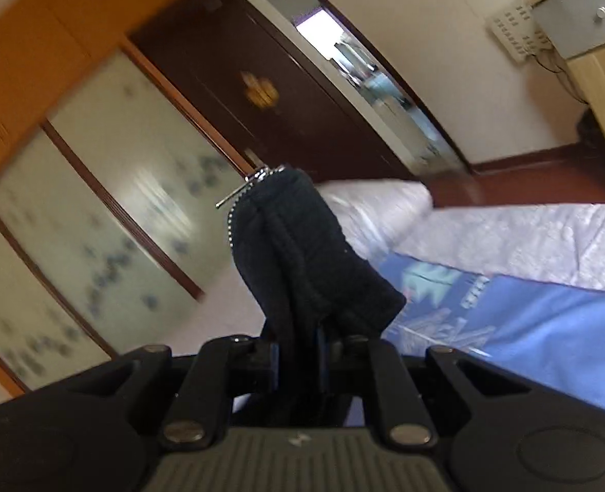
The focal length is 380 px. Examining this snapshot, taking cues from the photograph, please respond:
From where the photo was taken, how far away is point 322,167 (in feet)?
8.335

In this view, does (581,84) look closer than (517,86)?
Yes

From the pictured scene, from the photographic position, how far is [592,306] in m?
0.300

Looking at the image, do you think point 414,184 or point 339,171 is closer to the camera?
point 414,184

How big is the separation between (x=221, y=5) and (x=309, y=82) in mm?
882

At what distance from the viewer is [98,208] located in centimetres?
200.4

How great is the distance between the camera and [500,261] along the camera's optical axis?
48.1 centimetres

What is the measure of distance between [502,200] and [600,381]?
1.563m

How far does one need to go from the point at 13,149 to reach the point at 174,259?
123.5 centimetres

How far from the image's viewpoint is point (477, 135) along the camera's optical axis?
180.9cm

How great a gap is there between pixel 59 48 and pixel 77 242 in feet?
4.016

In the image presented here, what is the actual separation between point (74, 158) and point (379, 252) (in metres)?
1.939

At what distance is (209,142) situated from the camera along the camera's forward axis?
2.145 metres

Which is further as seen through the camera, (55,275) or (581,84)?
(55,275)

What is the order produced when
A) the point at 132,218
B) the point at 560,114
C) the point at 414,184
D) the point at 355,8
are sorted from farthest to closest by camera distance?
the point at 132,218, the point at 355,8, the point at 560,114, the point at 414,184

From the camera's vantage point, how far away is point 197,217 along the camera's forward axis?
2.155m

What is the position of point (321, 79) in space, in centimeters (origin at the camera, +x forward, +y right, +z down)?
(258.4, 14.0, -119.4)

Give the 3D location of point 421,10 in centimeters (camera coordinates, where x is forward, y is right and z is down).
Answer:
(141.2, 53.2, -103.5)

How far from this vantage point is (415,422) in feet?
0.199

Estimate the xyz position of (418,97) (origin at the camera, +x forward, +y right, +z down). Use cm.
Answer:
(194.0, 64.2, -81.3)

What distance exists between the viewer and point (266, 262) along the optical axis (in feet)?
0.380

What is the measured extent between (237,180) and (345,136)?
2.911 ft

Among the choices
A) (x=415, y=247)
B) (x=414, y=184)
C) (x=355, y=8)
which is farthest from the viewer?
(x=355, y=8)
